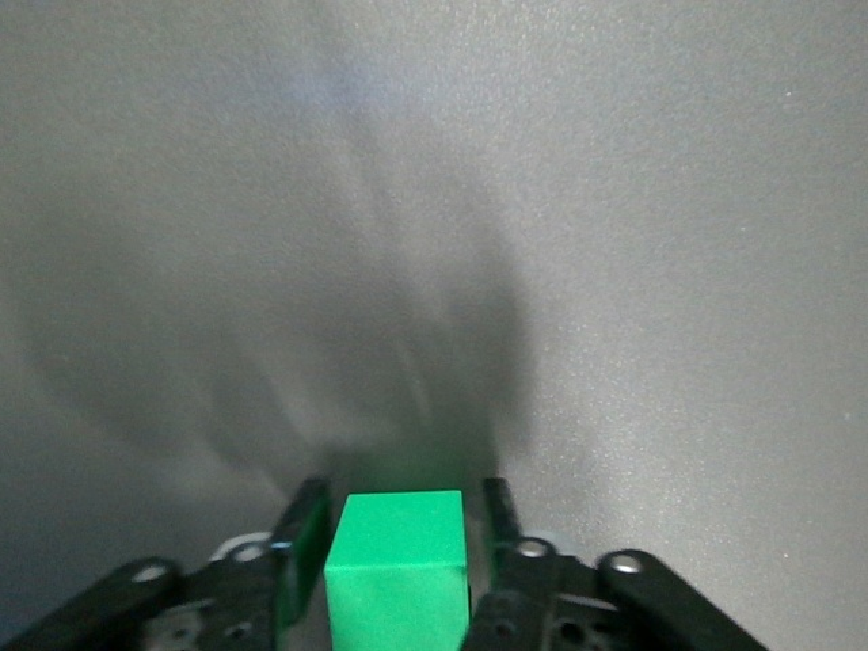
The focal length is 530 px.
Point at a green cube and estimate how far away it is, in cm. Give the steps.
Location: (399, 563)
Endpoints: (324, 575), (466, 569)
Apparent span = √((466 − 324)² + (575 − 569)²) = 142 px
Real span ≈ 3.2 cm
Distance from the camera = focal length × real span ÷ apparent span = 530 × 3.2 ÷ 142 = 11.9 cm
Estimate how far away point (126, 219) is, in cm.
14.0
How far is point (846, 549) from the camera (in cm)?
16.0
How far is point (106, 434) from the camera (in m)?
0.155
